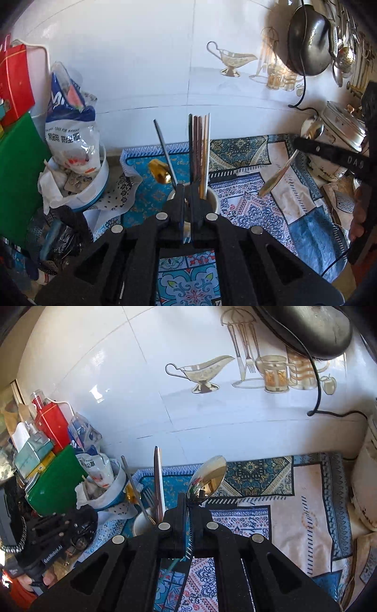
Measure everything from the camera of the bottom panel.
Seen from the camera, the silver spoon at (207, 480) lies at a depth of eleven centimetres.
Looking at pixel (177, 442) and pixel (196, 528), what sits nearer the lens is pixel (196, 528).
Of the two, pixel (199, 451) and pixel (213, 384), the one nearest the camera is pixel (213, 384).
Comparing pixel (126, 476) and pixel (294, 424), the smaller distance from the camera belongs to pixel (294, 424).
In this image, the depth of pixel (243, 375) is roughly twenty-two centimetres.
